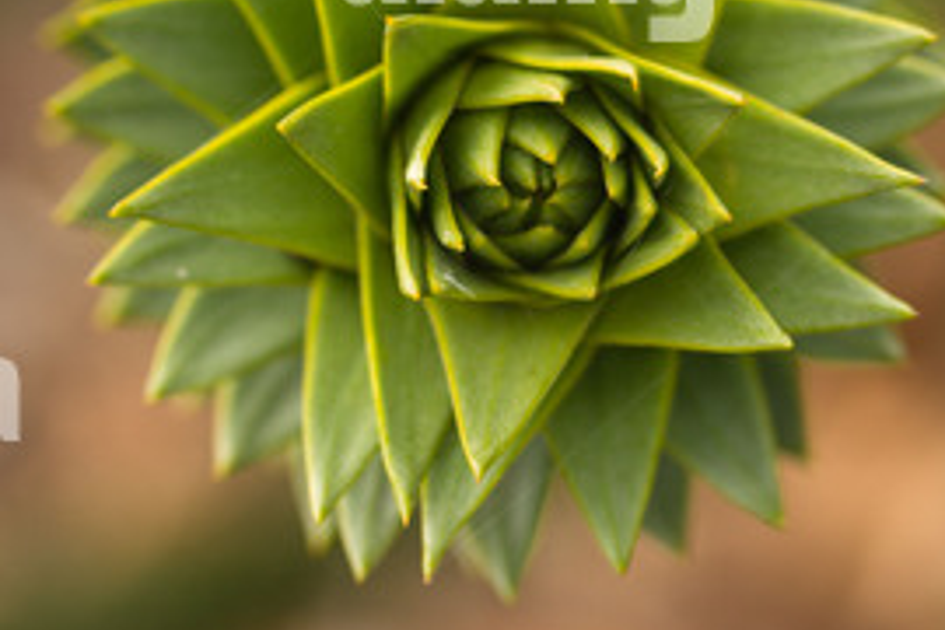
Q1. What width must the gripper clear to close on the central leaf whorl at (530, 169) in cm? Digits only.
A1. 2.1

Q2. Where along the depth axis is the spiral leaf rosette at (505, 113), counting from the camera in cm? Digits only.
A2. 17.9

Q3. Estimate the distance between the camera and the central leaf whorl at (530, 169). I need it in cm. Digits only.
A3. 17.9

